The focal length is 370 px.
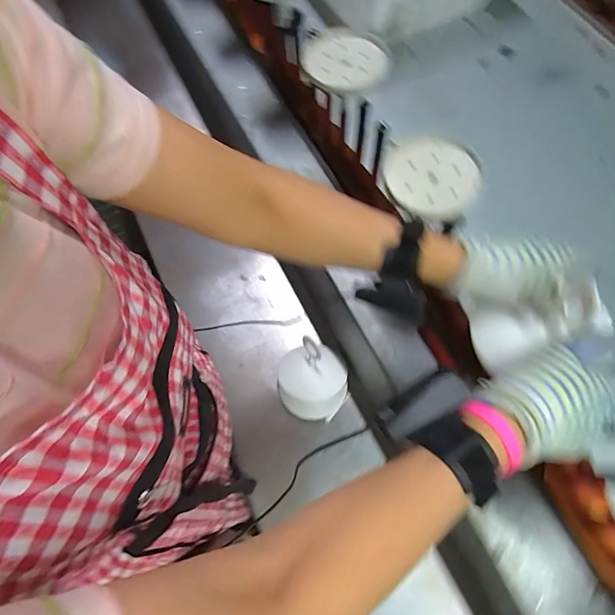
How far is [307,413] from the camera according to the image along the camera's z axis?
2.144 ft

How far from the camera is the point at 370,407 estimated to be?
673 millimetres

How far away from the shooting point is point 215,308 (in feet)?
2.540

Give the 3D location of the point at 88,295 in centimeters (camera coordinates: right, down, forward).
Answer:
(-12.8, -0.7, 22.2)

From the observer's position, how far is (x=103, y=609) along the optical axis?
16.4cm

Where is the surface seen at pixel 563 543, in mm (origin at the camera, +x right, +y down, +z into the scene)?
(304, 279, 429)

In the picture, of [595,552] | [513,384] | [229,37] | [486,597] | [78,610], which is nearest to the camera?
[78,610]

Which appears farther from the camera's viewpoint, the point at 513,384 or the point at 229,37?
the point at 229,37

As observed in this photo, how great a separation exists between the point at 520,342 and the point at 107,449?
33.4 centimetres

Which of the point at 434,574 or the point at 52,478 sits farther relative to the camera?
the point at 434,574

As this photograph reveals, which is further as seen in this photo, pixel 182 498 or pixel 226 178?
pixel 182 498

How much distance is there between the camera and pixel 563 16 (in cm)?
78.2

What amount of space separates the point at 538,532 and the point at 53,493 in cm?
50.6

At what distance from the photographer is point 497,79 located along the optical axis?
743 mm

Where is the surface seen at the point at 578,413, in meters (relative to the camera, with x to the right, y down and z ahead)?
(0.215, 0.084, 0.289)

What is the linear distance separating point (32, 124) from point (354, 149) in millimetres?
535

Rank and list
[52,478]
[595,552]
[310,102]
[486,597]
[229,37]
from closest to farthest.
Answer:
[52,478] → [595,552] → [486,597] → [310,102] → [229,37]

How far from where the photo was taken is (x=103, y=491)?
0.235 metres

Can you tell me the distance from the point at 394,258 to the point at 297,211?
99mm

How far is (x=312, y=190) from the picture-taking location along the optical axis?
13.29 inches

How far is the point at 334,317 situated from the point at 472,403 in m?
0.421

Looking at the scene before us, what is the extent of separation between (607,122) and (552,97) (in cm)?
10.5

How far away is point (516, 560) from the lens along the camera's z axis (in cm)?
43.1
